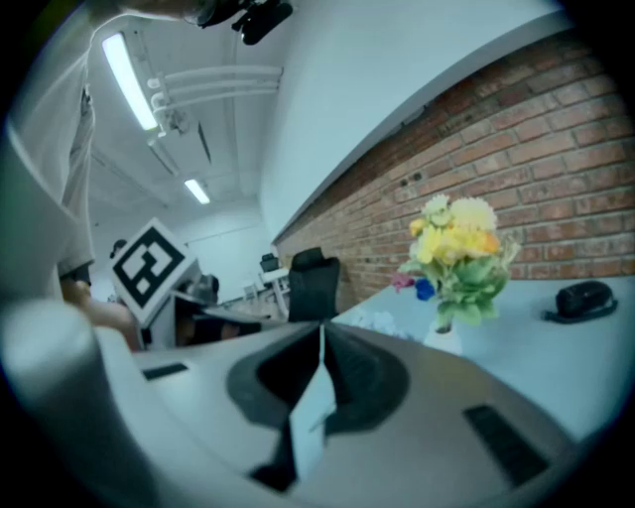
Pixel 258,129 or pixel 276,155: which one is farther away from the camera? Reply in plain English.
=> Pixel 258,129 is deeper.
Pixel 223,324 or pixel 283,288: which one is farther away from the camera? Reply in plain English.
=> Pixel 283,288 is deeper.
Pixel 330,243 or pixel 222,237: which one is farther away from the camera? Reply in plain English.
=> Pixel 222,237 is deeper.
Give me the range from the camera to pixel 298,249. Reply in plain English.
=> Roughly 233cm from the viewpoint.
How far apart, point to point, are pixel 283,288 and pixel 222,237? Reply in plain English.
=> Close to 307cm.
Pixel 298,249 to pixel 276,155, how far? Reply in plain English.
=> approx 139cm
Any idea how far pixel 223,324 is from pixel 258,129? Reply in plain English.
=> Looks like 298cm.
